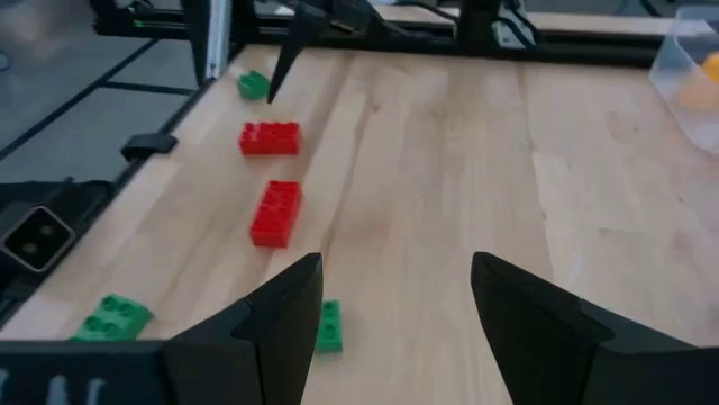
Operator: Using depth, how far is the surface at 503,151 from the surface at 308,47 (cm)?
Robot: about 35.6 cm
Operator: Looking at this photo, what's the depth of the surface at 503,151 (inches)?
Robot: about 15.6 in
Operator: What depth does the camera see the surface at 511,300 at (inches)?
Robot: about 3.2 in
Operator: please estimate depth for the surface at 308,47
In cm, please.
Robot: about 57.6 cm
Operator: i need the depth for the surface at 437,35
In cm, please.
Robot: about 56.1 cm
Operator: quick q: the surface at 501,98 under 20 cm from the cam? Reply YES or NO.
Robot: NO
